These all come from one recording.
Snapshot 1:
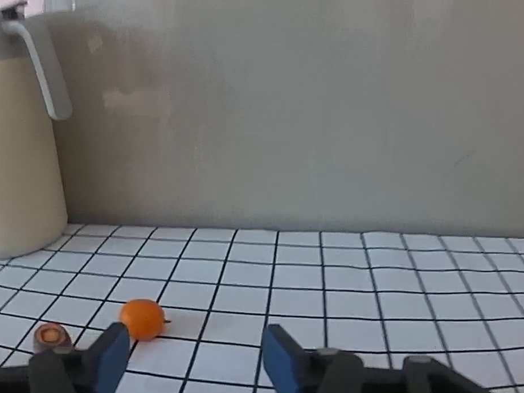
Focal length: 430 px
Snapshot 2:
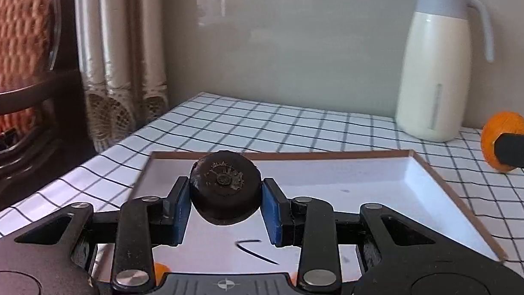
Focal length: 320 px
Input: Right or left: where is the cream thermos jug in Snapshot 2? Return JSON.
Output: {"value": "right"}
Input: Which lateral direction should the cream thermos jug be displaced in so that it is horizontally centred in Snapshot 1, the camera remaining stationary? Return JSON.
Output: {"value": "right"}
